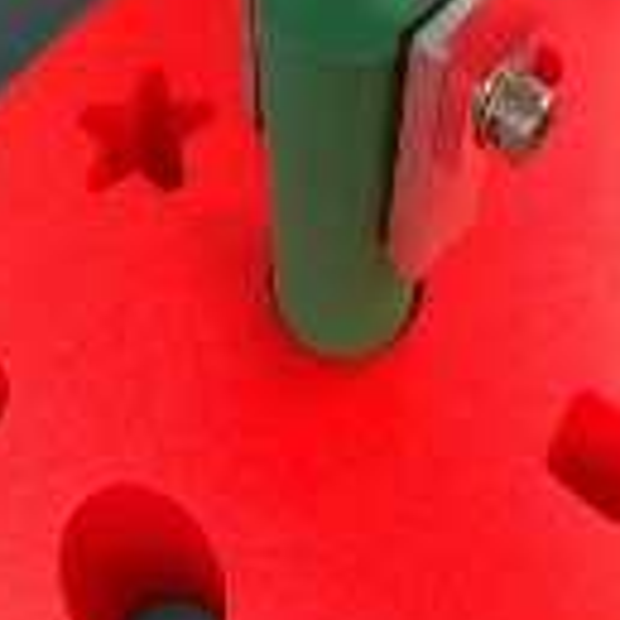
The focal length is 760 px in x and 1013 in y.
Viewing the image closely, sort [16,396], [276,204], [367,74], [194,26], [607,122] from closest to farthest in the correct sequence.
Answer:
[367,74] → [276,204] → [16,396] → [607,122] → [194,26]

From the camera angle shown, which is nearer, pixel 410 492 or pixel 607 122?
pixel 410 492

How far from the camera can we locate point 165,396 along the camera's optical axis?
0.535ft

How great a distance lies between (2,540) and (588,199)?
0.14 meters

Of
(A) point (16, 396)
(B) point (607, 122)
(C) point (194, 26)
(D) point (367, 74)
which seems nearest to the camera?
(D) point (367, 74)

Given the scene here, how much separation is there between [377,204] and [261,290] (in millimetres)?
49

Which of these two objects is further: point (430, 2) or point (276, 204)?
point (276, 204)

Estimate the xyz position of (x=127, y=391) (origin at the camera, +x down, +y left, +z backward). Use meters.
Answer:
(0.013, 0.040, -0.164)

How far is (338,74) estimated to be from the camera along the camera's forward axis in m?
0.11

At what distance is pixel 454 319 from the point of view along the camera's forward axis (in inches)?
6.68

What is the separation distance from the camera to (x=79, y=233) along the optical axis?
0.607 ft

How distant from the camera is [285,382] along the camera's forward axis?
16.4 centimetres

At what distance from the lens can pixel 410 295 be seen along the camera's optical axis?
0.531ft

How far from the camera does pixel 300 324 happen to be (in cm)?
16.2

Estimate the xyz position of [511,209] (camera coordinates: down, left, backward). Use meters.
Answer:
(-0.018, -0.049, -0.183)

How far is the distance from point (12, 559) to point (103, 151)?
0.09 metres

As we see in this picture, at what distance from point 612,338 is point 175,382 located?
96 millimetres

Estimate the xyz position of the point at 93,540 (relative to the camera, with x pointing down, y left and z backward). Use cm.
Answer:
(3.7, 4.6, -16.0)

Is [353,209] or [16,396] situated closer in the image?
[353,209]

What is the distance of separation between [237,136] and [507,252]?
0.07m

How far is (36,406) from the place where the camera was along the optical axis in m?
0.16

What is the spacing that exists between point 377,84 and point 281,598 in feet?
0.24

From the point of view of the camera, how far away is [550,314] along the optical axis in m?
0.17
